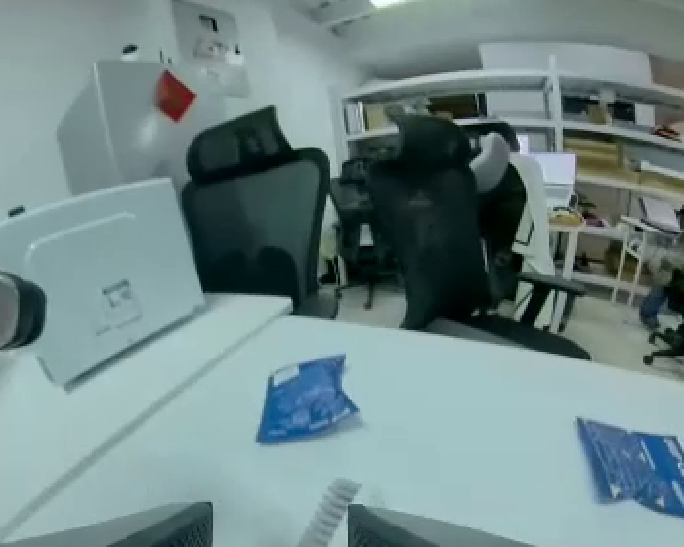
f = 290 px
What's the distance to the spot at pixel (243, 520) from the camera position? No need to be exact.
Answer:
7 inches
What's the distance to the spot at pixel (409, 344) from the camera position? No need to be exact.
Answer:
17 inches
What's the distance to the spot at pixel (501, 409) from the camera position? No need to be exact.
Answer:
11 inches
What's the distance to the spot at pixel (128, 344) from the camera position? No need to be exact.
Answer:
16 inches
